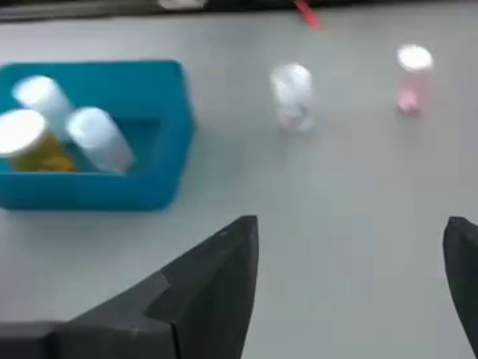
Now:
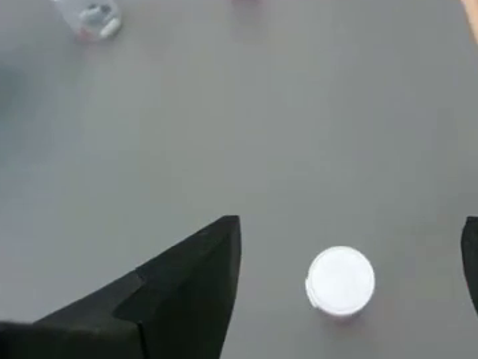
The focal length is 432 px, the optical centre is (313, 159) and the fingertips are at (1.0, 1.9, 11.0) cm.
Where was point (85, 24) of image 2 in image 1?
[289, 119]
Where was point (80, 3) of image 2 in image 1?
[294, 106]
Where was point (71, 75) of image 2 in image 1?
[277, 156]
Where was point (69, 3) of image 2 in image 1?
[290, 107]
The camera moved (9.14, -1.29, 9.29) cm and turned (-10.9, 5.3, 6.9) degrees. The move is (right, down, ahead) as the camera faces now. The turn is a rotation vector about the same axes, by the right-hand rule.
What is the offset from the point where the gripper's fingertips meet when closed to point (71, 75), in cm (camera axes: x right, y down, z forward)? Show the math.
Same point in image 1: (277, 156)
Lens distortion: small
Corrected for the turn = (277, 156) rotated by (10.9, -5.3, -6.9) degrees = (230, 79)
Disparity in x = 230 - 71 = 159 px
Pixels from centre = 230 - 313 = -83 px
Depth = (focal length · move right - pixels from centre · move ahead) / disparity = (432 · 9.14 - (-83) · 9.29) / 159 = (3948.48 - (-771.07)) / 159 = 4719.55 / 159 = 29.7 cm
Right of the camera ≈ -16.8 cm
Down from the camera ≈ -5.9 cm
Offset = (right, down, depth) - fingertips = (-16.8, -5.9, 29.7) - (1.0, 1.9, 11.0) = (-17.8, -7.8, 18.7) cm
Between the fingers? no
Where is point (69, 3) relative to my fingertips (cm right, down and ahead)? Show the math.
Same point in image 1: (290, 107)
Lens distortion: small
Corrected for the turn = (290, 107) rotated by (10.9, -5.3, -6.9) degrees = (236, 26)
Disparity in x = 236 - 69 = 167 px
Pixels from centre = 236 - 313 = -77 px
Depth = (focal length · move right - pixels from centre · move ahead) / disparity = (432 · 9.14 - (-77) · 9.29) / 167 = (3948.48 - (-715.33)) / 167 = 4663.81 / 167 = 27.9 cm
Right of the camera ≈ -15.9 cm
Down from the camera ≈ -10.2 cm
Offset = (right, down, depth) - fingertips = (-15.9, -10.2, 27.9) - (1.0, 1.9, 11.0) = (-16.9, -12.1, 16.9) cm
Between the fingers? no
